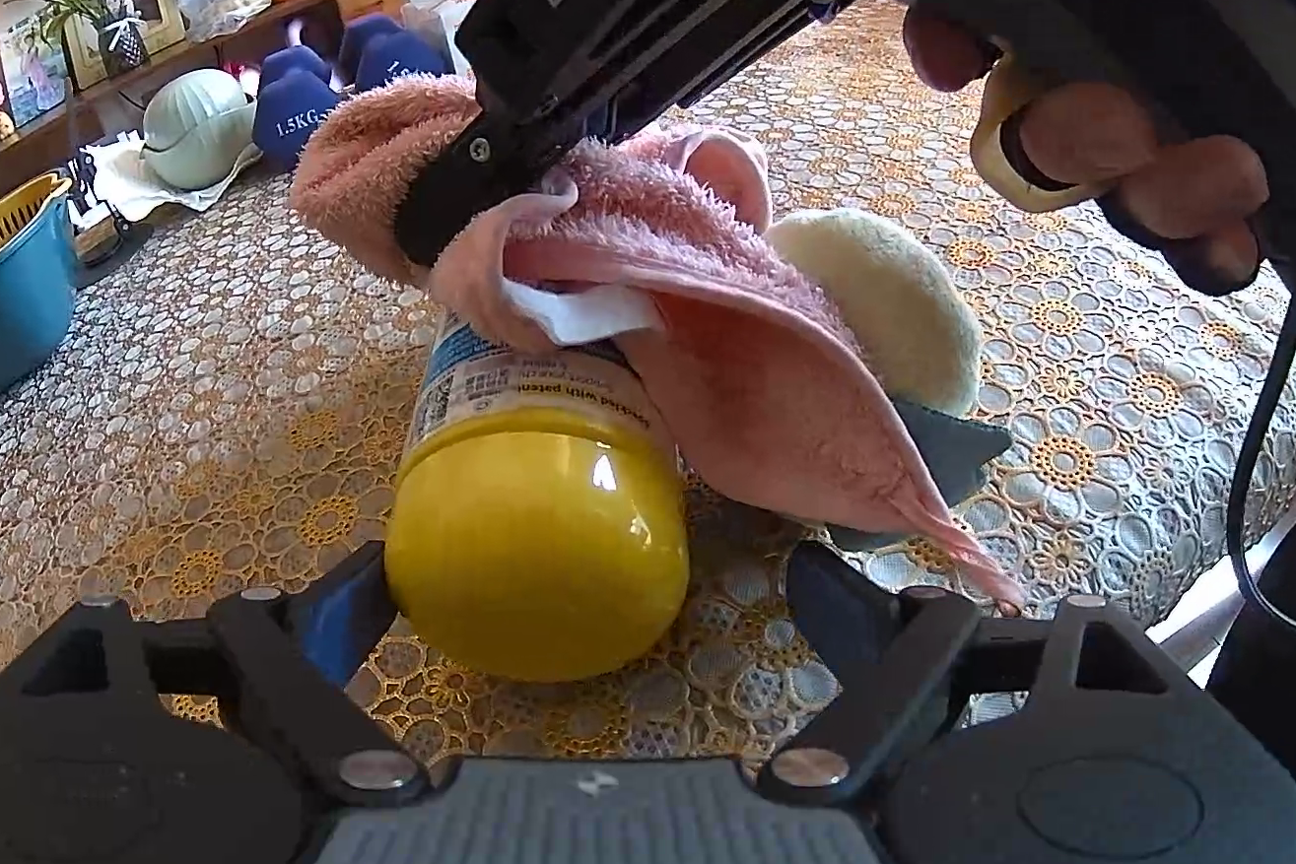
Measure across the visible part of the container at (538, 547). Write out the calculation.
Physical size: about 6.2 cm
Edges: (507, 680), (583, 354)
Apparent size = sqrt((583 - 507)^2 + (680 - 354)^2) = 335 px
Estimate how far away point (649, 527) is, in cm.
11.8
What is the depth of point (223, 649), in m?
0.082
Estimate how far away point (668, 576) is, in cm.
11.9
